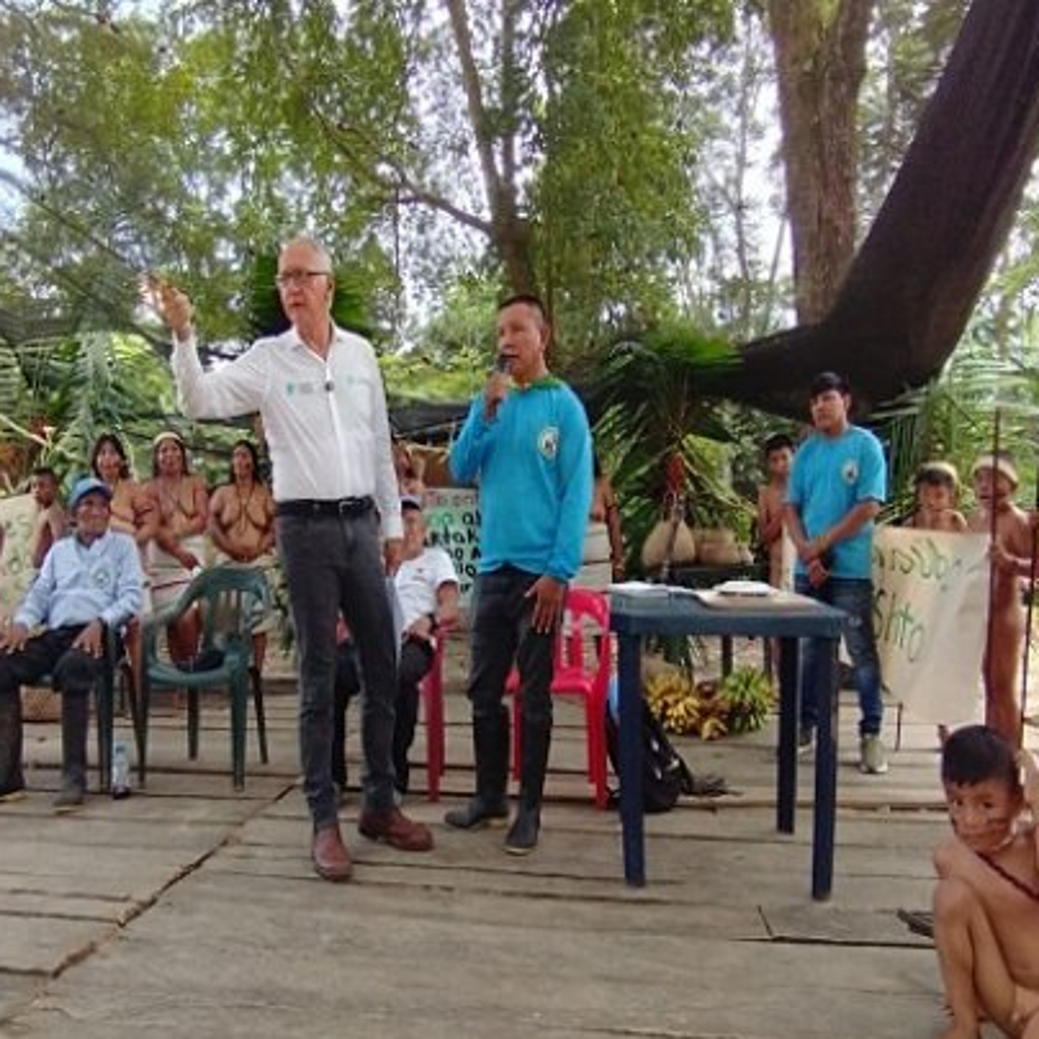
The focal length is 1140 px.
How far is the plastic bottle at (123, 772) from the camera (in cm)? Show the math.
Edge pixels: (122, 740), (122, 798)
Actual size ≈ 20.5 cm
Size in pixels = 798 - 740 = 58 px
Distance = focal length · actual size / size in pixels = 1140 · 20.5 / 58 = 402.9 cm
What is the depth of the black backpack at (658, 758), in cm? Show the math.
Edge pixels: (609, 709), (672, 809)
Actual size ≈ 39.4 cm
Size in pixels = √((672 - 609)² + (809 - 709)²) = 118 px
Distance = focal length · actual size / size in pixels = 1140 · 39.4 / 118 = 380.6 cm
